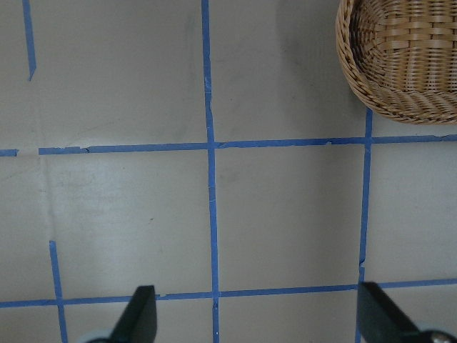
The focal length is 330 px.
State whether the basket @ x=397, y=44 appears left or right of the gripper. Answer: right
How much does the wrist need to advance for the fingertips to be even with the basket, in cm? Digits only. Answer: 32.7
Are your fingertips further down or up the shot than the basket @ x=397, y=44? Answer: down
